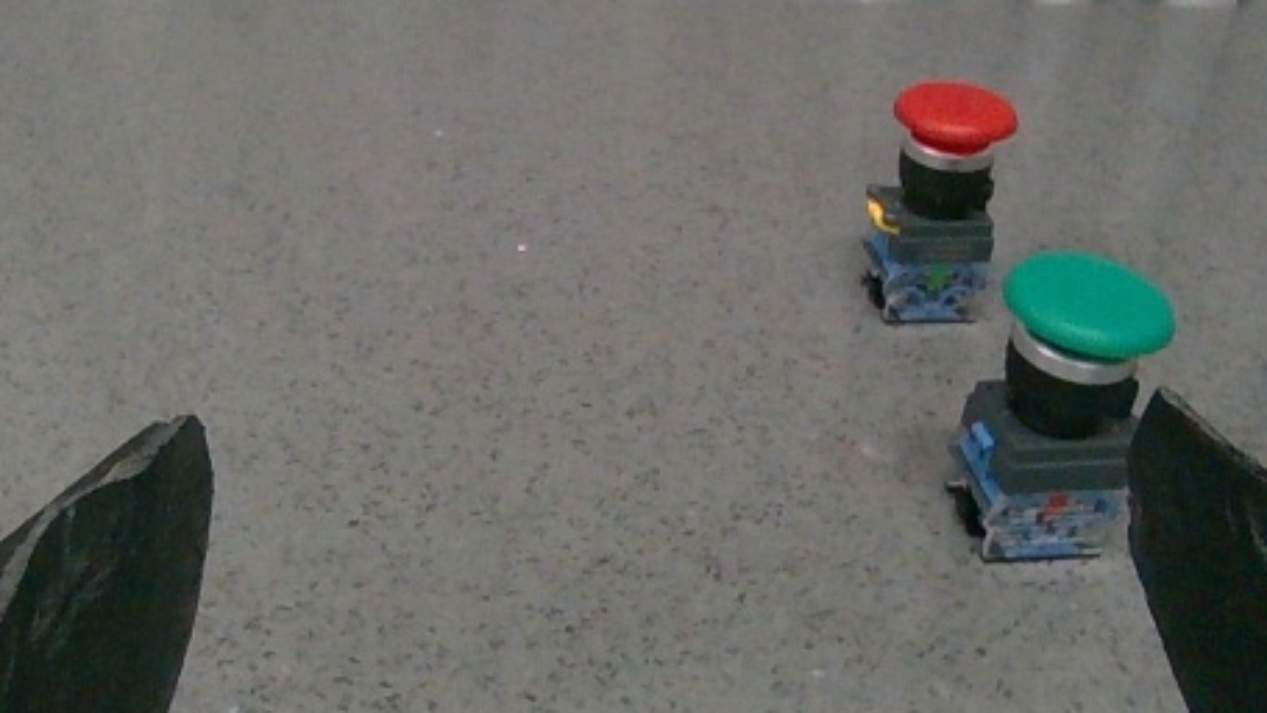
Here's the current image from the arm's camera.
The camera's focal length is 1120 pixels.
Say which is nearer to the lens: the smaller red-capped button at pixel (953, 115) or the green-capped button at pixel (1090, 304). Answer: Comparing the smaller red-capped button at pixel (953, 115) with the green-capped button at pixel (1090, 304), the nearer to the camera is the green-capped button.
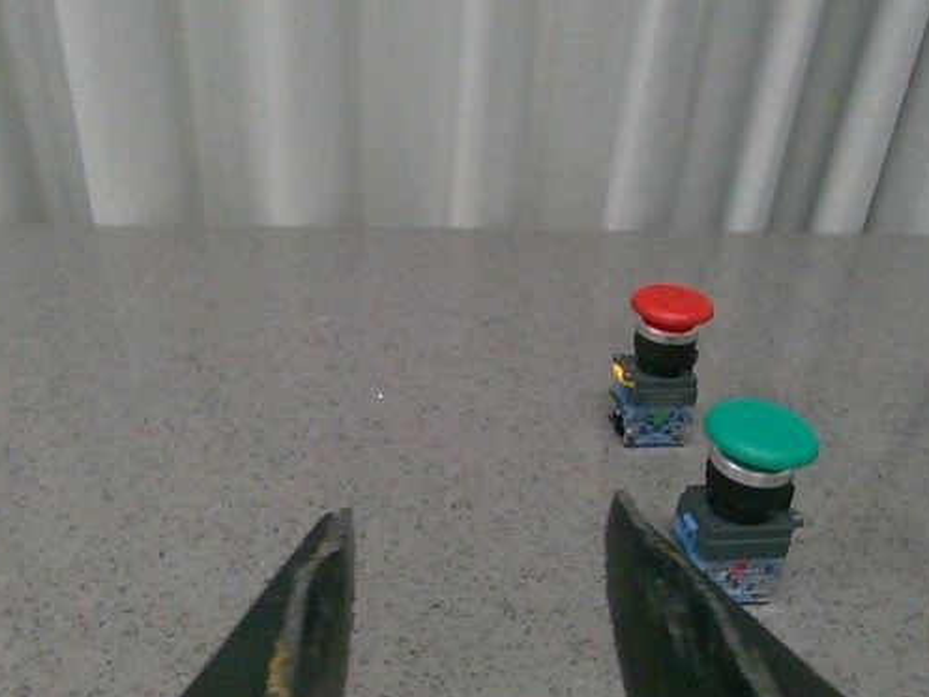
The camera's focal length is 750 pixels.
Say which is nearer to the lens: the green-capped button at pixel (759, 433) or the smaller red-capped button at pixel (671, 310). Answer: Comparing the green-capped button at pixel (759, 433) with the smaller red-capped button at pixel (671, 310), the nearer to the camera is the green-capped button.
